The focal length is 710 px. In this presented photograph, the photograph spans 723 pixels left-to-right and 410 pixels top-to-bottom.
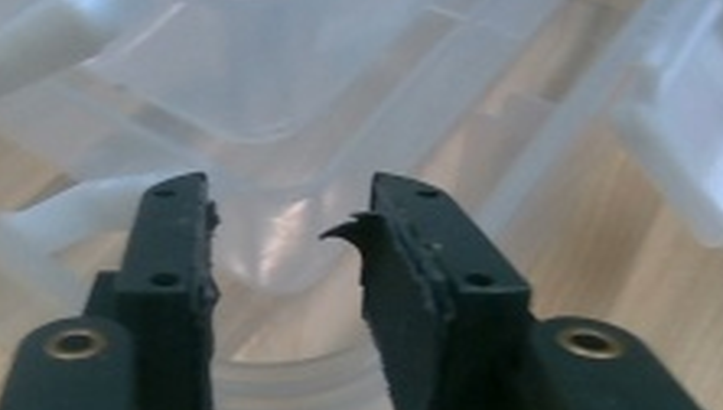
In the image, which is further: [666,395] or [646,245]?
[646,245]

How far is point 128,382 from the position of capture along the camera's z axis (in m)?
0.066

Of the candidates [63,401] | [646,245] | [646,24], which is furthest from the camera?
[646,245]

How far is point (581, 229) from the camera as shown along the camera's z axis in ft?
0.906

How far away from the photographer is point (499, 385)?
8.4 cm

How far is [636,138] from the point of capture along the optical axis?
195mm

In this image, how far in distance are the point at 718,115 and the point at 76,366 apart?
20.0 centimetres

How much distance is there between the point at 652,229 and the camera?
0.278 meters

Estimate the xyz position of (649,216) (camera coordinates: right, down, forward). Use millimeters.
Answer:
(104, 5, 282)

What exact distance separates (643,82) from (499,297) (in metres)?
0.124

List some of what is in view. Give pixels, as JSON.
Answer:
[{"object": "box", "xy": [200, 50]}]

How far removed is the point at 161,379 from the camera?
78mm

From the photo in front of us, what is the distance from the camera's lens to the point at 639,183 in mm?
293

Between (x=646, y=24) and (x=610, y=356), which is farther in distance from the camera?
(x=646, y=24)

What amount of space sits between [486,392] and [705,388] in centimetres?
17.8

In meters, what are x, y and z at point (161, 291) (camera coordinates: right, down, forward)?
(-0.023, 0.010, 0.077)

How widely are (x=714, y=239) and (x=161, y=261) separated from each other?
6.78 inches

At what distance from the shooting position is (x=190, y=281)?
8.1 centimetres
